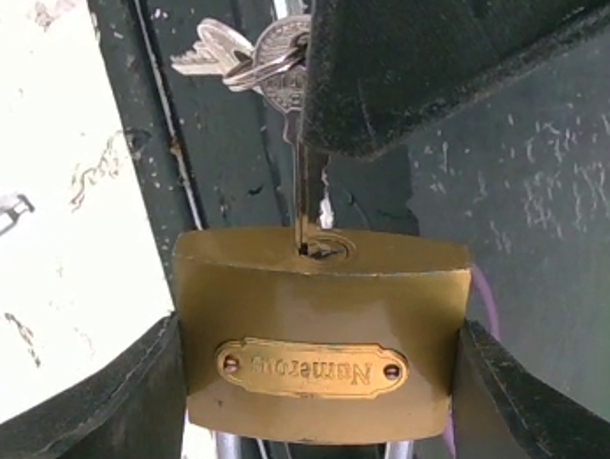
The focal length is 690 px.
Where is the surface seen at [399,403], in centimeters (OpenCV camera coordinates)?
(1.9, 3.5, 13.8)

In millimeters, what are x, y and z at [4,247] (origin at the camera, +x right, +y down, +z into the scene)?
(-129, 8, 307)

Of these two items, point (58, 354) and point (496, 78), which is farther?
point (58, 354)

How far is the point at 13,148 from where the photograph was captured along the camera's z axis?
0.986 ft

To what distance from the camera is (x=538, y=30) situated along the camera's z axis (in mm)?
89

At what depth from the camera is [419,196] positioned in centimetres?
40.3

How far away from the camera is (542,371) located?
0.486m

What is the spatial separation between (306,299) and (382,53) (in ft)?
0.164

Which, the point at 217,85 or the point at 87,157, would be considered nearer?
the point at 87,157

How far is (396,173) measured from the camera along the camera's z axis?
1.287 ft

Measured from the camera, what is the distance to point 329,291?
12.8cm

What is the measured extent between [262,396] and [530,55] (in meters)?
0.085

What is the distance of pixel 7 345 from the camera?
0.315m

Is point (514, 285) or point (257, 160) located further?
point (514, 285)

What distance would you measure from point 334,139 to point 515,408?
0.162 feet

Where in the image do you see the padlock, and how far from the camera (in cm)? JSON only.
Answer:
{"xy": [322, 331], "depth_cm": 13.2}

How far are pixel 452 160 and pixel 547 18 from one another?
32.8 cm

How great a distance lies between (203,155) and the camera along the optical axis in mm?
342
